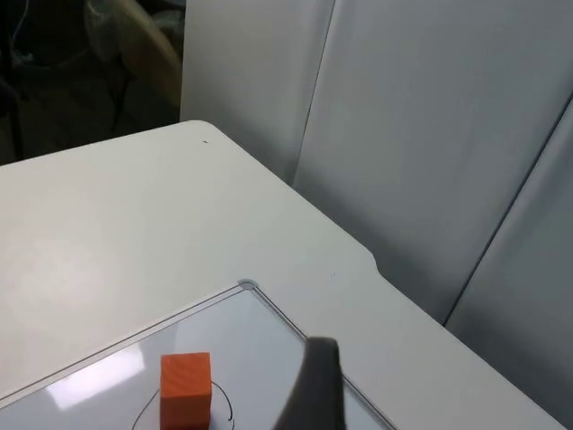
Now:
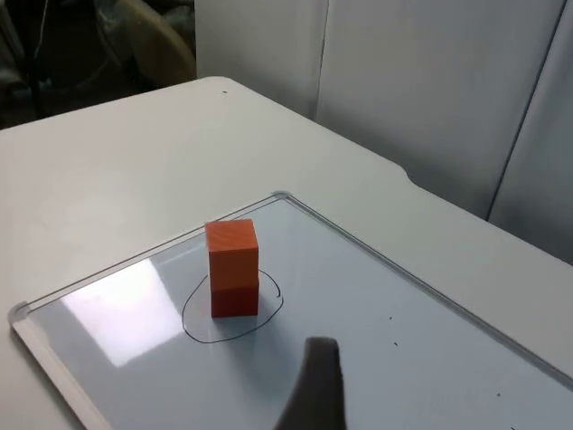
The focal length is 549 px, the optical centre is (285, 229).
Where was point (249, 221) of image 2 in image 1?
[206, 354]
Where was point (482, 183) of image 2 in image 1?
[448, 284]
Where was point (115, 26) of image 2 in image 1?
[103, 21]
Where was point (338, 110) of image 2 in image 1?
[317, 179]
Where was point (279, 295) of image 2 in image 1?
[231, 418]
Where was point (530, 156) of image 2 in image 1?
[497, 272]
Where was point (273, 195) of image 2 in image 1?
[239, 285]
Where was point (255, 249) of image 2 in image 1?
[208, 394]
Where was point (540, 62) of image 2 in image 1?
[517, 190]
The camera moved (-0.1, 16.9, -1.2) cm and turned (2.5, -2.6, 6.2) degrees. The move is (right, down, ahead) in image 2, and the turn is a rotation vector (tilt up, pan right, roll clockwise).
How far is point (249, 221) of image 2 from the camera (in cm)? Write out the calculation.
Same point in image 1: (206, 354)
Lens distortion: small
Corrected for the turn = (206, 354) rotated by (-2.5, 2.6, -6.2) degrees = (246, 385)
Shift in y = 385 - 221 = 164 px
Pixels from centre = 385 - 229 = 156 px
Depth = (focal length × move down - pixels from centre × move ahead) / shift = (549 × 16.9 - 156 × (-1.2)) / 164 = (9278.1 - (-187.2)) / 164 = 9465.3 / 164 = 57.7 cm
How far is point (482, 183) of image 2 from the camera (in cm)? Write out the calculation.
Same point in image 1: (448, 284)
Lens distortion: small
Corrected for the turn = (448, 284) rotated by (-2.5, 2.6, -6.2) degrees = (483, 290)
Shift in y = 290 - 183 = 107 px
Pixels from centre = 290 - 229 = 61 px
Depth = (focal length × move down - pixels from centre × move ahead) / shift = (549 × 16.9 - 61 × (-1.2)) / 107 = (9278.1 - (-73.2)) / 107 = 9351.3 / 107 = 87.4 cm
